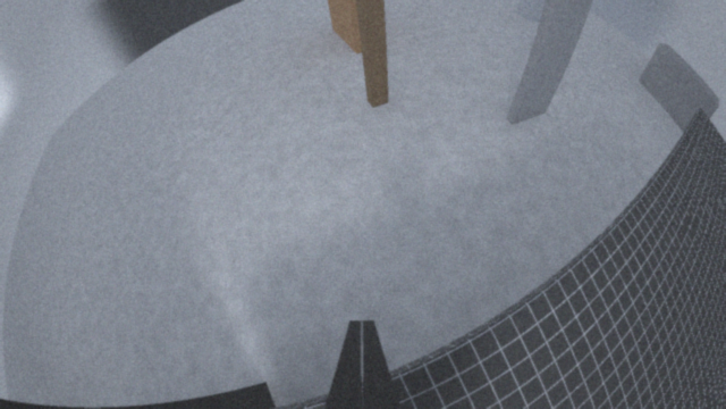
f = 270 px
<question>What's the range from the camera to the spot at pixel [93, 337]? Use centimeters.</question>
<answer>75.2 cm</answer>
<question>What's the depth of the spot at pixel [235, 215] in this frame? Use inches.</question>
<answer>40.0 in</answer>
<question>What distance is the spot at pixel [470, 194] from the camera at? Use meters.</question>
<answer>0.960 m</answer>
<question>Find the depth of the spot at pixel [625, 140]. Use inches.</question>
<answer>40.4 in</answer>
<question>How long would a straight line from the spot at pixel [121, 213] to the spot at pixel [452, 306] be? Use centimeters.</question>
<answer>175.0 cm</answer>
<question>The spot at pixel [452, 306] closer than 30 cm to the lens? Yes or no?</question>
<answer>no</answer>
